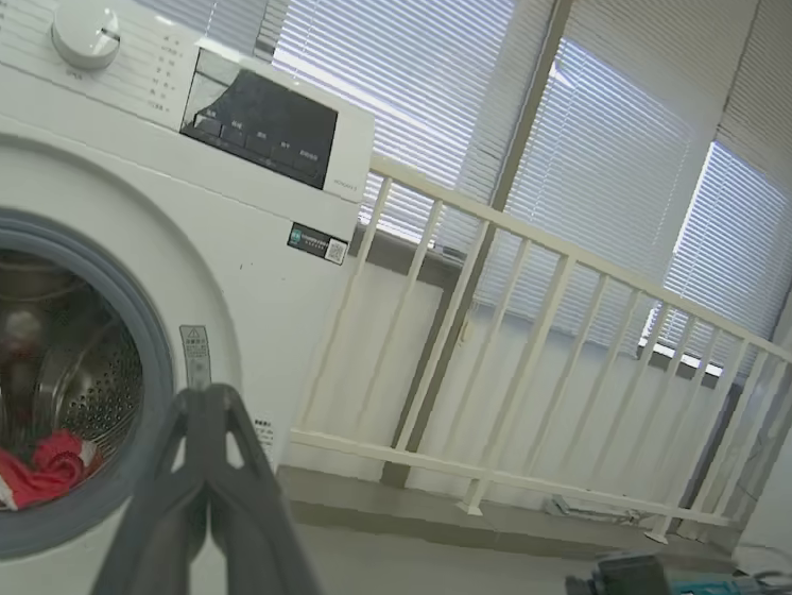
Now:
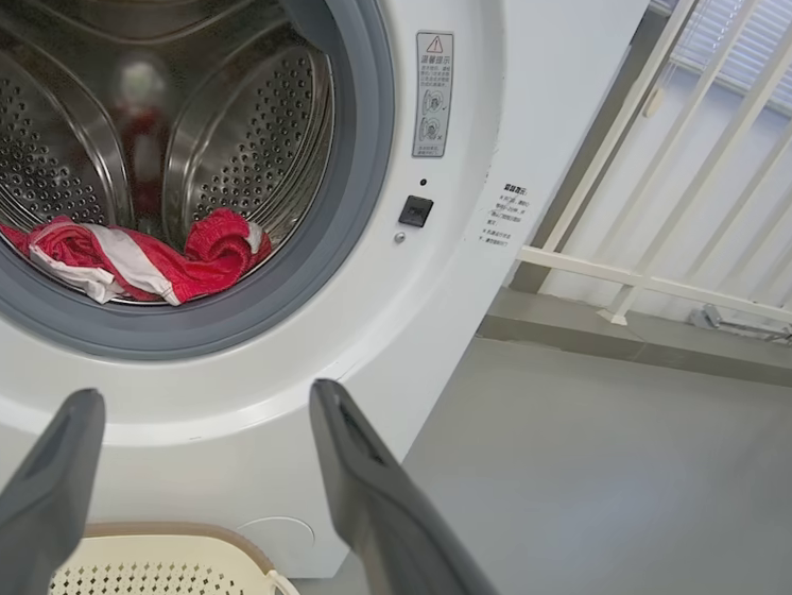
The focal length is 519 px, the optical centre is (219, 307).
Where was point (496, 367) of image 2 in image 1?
[368, 558]
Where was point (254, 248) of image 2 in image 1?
[86, 462]
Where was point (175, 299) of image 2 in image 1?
[14, 505]
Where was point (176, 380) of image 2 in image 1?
[7, 579]
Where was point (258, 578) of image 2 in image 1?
out of view
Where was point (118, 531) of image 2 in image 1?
out of view
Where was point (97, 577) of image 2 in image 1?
out of view
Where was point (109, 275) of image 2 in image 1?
out of view
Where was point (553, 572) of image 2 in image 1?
out of view
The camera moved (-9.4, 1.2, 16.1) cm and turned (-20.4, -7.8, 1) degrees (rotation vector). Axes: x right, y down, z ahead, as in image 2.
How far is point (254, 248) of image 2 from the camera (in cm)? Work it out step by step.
In image 1: (86, 462)
Lens distortion: small
With the camera's turn undone = (86, 462) rotated by (20.4, 7.8, -1) degrees = (165, 273)
Parallax in x = 165 - 254 = -89 px
Pixels from centre = 165 - 219 = -54 px
Depth = (focal length · move right - pixels from centre · move ahead) / parallax = (519 · (-9.4) - (-54) · 16.1) / (-89) = (-4878.6 - (-869.4)) / (-89) = -4009.2 / (-89) = 45.0 cm
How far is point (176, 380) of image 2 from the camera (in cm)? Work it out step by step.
In image 1: (7, 579)
Lens distortion: small
With the camera's turn undone = (7, 579) rotated by (20.4, 7.8, -1) degrees = (106, 369)
Parallax in x = 106 - 176 = -70 px
Pixels from centre = 106 - 219 = -113 px
Depth = (focal length · move right - pixels from centre · move ahead) / parallax = (519 · (-9.4) - (-113) · 16.1) / (-70) = (-4878.6 - (-1819.3)) / (-70) = -3059.3 / (-70) = 43.7 cm
